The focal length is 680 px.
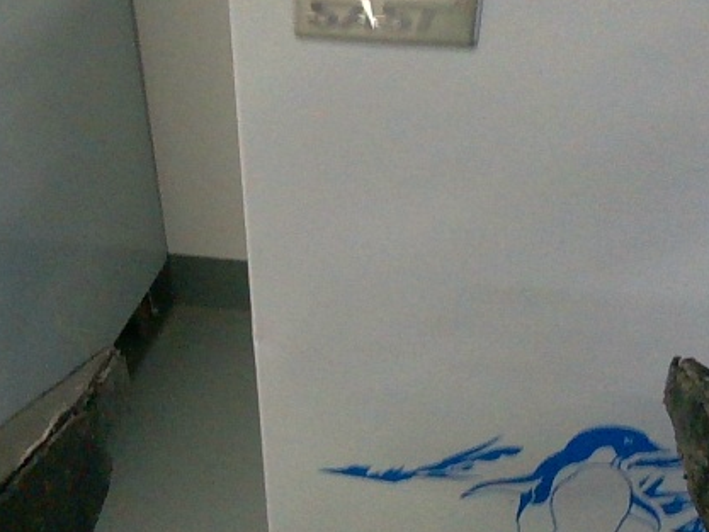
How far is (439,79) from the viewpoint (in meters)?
0.267

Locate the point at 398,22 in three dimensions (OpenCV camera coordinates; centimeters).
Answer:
(1.7, -9.3, 25.7)

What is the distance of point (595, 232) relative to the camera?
293 mm

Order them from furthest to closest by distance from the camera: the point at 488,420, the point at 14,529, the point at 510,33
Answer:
the point at 488,420, the point at 510,33, the point at 14,529

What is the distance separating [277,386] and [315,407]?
24mm

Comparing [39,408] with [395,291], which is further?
[395,291]

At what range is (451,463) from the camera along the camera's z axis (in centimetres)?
38.6

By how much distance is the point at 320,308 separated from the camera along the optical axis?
1.128ft

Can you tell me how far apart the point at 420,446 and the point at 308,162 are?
0.584 feet

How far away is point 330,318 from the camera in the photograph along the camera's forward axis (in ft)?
1.137

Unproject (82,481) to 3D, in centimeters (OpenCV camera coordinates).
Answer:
(-3.5, 2.7, 8.6)

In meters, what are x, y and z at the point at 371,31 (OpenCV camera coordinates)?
(0.007, -0.091, 0.260)

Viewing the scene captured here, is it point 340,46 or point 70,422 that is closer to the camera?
point 70,422

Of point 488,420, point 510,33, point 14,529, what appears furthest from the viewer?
point 488,420

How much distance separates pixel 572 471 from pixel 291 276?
0.613 ft

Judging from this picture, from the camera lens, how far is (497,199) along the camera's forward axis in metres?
0.292

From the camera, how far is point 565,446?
365 millimetres

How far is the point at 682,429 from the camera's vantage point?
0.327 ft

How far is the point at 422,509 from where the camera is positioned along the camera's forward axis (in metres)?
0.410

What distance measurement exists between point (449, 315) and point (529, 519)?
0.151 meters

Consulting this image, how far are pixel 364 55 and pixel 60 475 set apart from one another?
21.9cm

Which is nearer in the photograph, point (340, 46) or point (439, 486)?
point (340, 46)

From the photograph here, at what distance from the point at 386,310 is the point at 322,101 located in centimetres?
11.0
